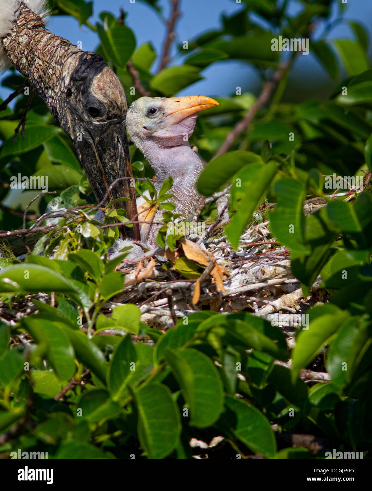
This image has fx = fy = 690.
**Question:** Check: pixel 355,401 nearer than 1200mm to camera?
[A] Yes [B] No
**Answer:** A

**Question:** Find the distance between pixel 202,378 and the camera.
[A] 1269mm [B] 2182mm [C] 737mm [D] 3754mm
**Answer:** C

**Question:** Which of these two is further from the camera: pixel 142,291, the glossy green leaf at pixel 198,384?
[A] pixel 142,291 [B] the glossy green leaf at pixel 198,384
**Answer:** A

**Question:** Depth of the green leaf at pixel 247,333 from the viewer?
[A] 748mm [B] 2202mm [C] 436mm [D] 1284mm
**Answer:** A

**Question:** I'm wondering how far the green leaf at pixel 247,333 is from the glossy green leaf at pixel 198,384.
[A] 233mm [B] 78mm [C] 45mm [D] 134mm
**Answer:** B

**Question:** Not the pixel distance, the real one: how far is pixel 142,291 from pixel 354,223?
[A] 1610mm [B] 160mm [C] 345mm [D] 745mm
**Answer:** C

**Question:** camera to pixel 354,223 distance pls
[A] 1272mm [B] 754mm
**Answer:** B

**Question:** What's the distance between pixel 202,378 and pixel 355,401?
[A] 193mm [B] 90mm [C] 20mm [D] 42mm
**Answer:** A

